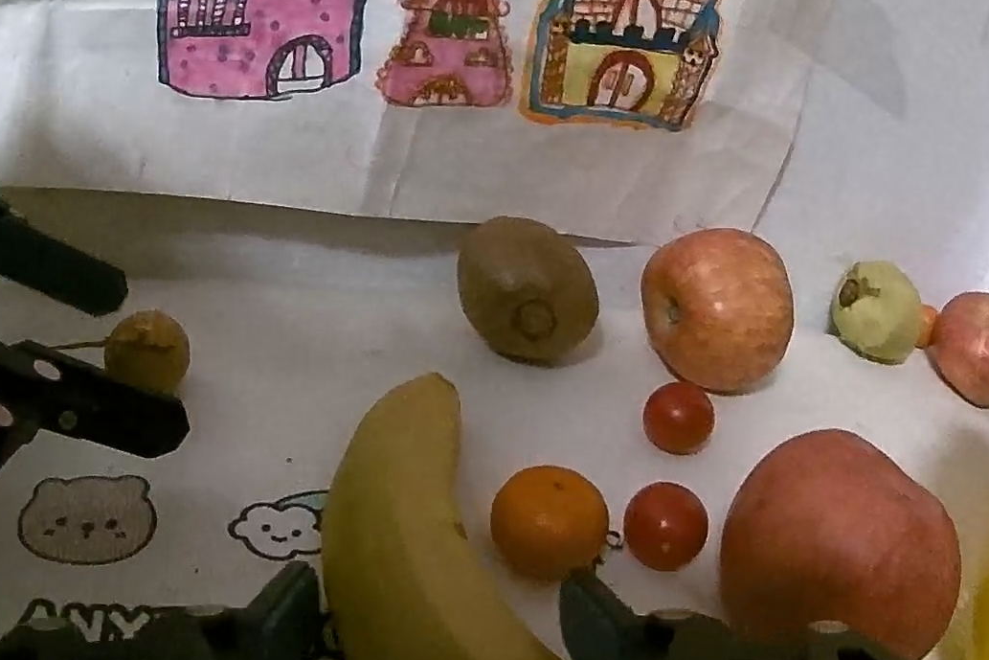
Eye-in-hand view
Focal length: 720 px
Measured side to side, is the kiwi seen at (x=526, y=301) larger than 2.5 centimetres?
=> Yes.
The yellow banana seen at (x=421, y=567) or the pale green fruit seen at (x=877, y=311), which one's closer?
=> The yellow banana, I think.
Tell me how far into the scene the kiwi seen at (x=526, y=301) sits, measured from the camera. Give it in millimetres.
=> Somewhere near 250 millimetres.
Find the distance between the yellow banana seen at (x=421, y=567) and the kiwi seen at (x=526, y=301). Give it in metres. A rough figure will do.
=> Close to 0.13 metres.
